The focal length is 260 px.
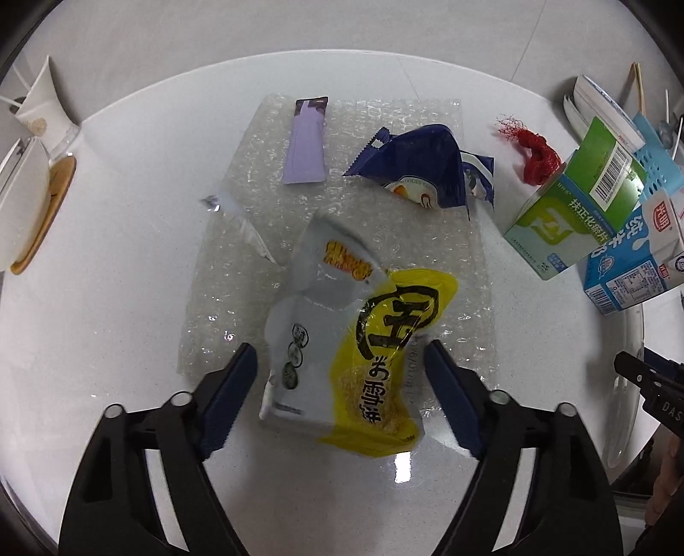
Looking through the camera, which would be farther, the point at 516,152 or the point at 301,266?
the point at 516,152

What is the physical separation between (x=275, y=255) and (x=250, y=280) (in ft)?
0.065

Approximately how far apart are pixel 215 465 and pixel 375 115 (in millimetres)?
275

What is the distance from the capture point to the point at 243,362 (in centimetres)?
9.7

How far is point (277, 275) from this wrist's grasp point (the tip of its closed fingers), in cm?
5.2

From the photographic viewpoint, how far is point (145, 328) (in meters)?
0.129

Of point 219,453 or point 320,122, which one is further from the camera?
point 320,122

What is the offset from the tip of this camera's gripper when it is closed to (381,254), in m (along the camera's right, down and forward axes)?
(0.024, -0.050, 0.016)

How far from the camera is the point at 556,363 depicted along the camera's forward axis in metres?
0.128

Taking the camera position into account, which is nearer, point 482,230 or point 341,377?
point 341,377

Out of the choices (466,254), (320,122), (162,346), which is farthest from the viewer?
(320,122)

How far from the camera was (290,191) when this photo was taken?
0.160 metres

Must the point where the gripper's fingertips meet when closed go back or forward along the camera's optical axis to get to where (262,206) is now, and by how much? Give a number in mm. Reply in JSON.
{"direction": "forward", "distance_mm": 25}

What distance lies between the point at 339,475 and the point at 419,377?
2.63 inches

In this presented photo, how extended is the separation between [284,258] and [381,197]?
2.81 inches

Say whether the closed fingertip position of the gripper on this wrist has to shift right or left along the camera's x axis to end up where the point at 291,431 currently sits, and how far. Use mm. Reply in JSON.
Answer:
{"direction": "left", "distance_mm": 24}

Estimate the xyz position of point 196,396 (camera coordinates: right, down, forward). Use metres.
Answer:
(-0.048, 0.038, 0.072)

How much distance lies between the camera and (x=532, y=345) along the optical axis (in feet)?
0.434

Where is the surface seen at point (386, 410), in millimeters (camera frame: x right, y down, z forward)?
(20, 55, 102)

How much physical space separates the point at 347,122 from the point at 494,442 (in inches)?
8.73

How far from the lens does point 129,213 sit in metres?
0.156

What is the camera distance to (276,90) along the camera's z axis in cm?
20.5

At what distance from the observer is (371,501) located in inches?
4.05

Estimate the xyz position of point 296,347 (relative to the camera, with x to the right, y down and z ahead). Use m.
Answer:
(-0.018, 0.027, 0.105)

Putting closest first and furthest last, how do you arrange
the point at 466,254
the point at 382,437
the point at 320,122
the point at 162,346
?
the point at 382,437 < the point at 162,346 < the point at 466,254 < the point at 320,122

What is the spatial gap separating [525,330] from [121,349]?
26.0 centimetres

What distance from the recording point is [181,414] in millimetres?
61
